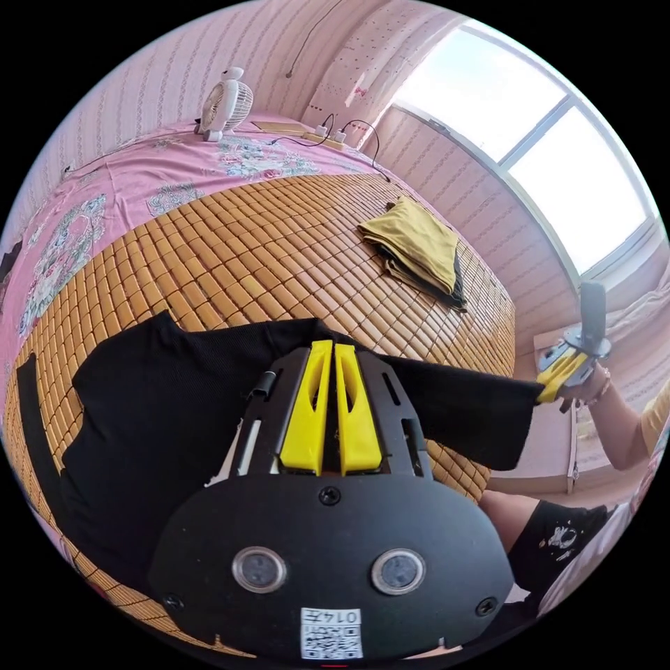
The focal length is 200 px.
Operator: Please estimate how far the point at (267, 190) lies from the point at (383, 424).
Options: 13.7 in | 20.4 in
Robot: 20.4 in
Operator: Judging by depth only, is the point at (503, 259) nearer to the viewer than the point at (219, 227)?
Options: Yes | No
Robot: No
Operator: How much distance separates the camera from the point at (377, 188)?
Options: 11.8 in | 44.3 in | 22.9 in | 85.6 in
Robot: 22.9 in
Operator: Give me the range from the camera to the point at (267, 190).
Options: 22.0 in | 14.3 in
Robot: 14.3 in
Operator: Can you tell me whether the point at (219, 429) or the point at (383, 424) is closer to the camera?
Options: the point at (219, 429) | the point at (383, 424)
Robot: the point at (383, 424)
Operator: Camera distance of the point at (494, 243)?
Options: 40.5 in | 69.0 in | 117.6 in
Robot: 40.5 in
